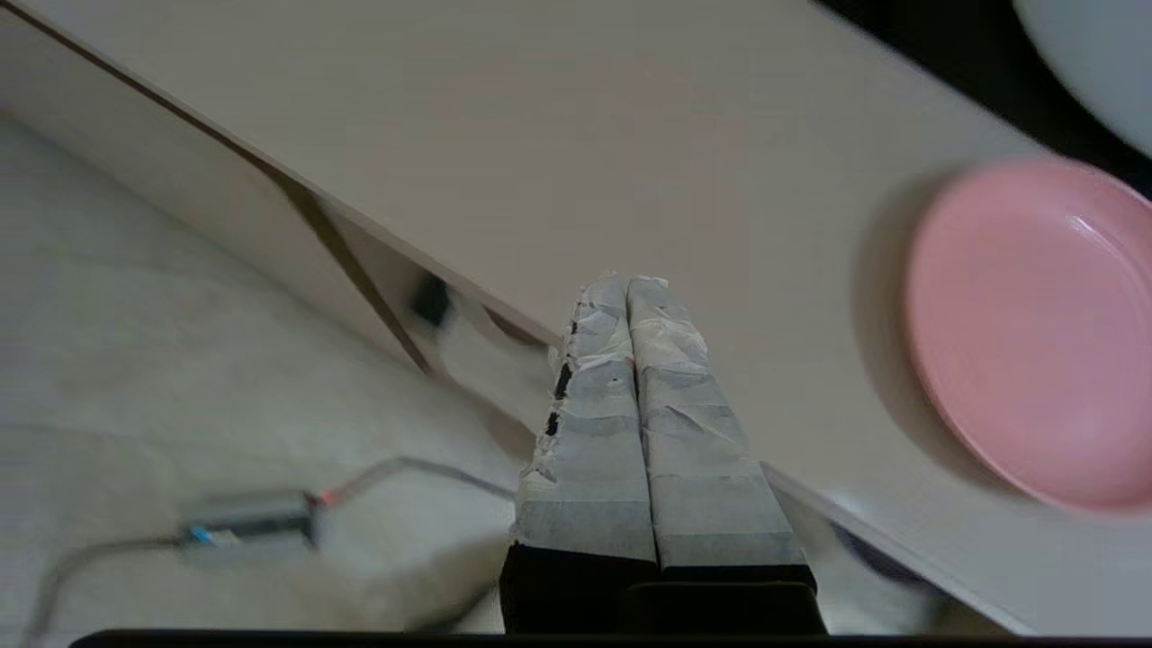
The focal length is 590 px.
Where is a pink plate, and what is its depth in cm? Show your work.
Location: (1030, 266)
Edge pixels: (1029, 161), (1029, 491)
Span in the image = 491 - 161 = 330 px
Physical span ≈ 18.9 cm
Depth = focal length · physical span / span in the image = 590 · 18.9 / 330 = 33.8 cm
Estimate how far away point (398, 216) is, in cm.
29.5
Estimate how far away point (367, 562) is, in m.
1.08
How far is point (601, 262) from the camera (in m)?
0.31
